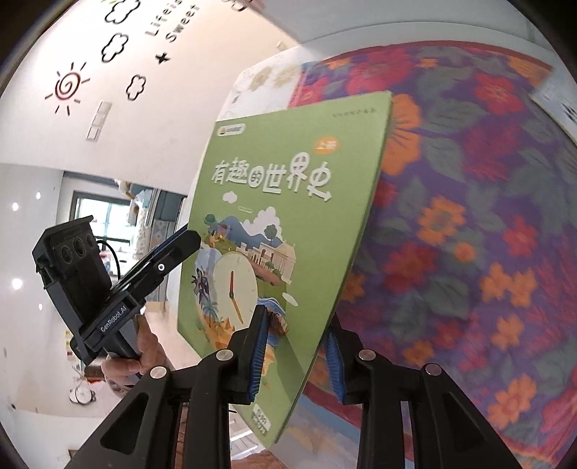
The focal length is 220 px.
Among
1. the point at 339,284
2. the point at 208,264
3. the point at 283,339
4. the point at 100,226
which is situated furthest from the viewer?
the point at 100,226

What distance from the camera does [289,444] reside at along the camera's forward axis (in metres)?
0.233

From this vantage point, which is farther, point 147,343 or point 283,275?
point 147,343

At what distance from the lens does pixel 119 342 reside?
0.162 m

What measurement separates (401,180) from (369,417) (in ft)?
0.627

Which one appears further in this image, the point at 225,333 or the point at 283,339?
the point at 225,333

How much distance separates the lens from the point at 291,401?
0.113 m

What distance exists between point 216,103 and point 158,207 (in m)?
0.828

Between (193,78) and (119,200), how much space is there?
128.44 inches

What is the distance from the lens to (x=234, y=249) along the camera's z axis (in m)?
0.157

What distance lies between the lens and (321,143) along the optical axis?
10.9cm

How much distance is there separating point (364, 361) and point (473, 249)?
138 millimetres

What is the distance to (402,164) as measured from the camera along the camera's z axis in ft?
0.580

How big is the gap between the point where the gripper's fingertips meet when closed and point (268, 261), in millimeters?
36

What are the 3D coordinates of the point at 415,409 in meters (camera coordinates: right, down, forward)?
(0.044, 0.053, 0.054)

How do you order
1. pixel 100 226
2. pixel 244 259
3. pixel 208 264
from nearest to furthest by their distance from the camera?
pixel 244 259, pixel 208 264, pixel 100 226

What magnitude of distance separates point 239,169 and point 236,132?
0.140 ft

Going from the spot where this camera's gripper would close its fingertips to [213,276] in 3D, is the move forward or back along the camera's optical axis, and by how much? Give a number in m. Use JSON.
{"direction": "forward", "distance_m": 0.046}

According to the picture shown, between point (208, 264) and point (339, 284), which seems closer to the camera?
point (339, 284)

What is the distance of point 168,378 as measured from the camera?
2.45 inches

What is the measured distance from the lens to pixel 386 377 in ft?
0.206

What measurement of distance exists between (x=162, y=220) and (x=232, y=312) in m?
1.561

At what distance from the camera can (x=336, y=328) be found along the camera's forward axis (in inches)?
3.94

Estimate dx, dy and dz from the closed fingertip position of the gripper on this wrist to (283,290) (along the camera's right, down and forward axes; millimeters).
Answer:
(-5, -17, -8)

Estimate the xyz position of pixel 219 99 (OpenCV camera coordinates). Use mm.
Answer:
(-477, -1050, 1168)

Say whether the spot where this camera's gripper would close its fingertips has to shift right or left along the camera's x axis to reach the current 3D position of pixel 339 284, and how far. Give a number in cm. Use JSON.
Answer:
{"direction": "right", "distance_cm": 2.1}

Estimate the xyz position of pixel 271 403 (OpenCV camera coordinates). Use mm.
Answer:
(-12, 100, 124)
